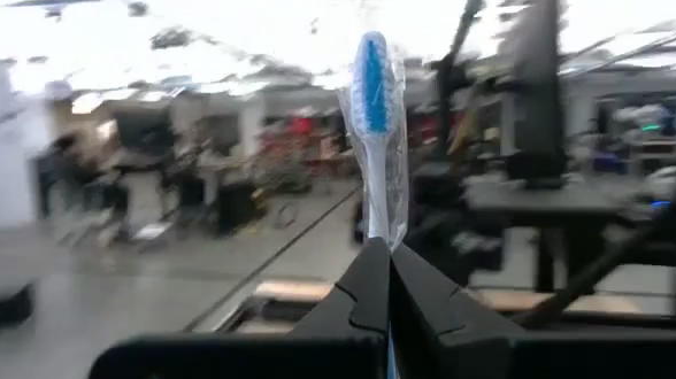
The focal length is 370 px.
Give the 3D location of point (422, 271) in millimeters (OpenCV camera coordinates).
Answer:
(19, 19, 83)

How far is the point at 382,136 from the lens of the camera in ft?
0.386

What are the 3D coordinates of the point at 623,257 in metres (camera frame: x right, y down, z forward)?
(0.441, 0.106, 0.552)

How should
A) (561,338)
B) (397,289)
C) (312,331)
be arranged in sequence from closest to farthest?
(561,338), (312,331), (397,289)

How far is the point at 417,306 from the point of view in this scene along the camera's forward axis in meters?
0.070

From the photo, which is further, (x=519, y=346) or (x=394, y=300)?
(x=394, y=300)

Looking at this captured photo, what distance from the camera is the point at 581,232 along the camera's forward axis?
90.5 centimetres

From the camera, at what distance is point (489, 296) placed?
0.713 metres

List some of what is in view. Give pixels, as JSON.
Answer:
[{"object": "held toothbrush", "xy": [371, 131]}]

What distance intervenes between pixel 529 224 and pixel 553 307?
0.384 m

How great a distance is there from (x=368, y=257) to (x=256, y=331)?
656mm

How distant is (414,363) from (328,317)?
2.5 centimetres

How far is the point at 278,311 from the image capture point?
0.726 m

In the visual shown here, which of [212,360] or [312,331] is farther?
[312,331]

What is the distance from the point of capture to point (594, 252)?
2.943 feet

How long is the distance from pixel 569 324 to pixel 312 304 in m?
0.463

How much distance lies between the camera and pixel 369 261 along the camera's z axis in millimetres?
91

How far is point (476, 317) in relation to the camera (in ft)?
0.204
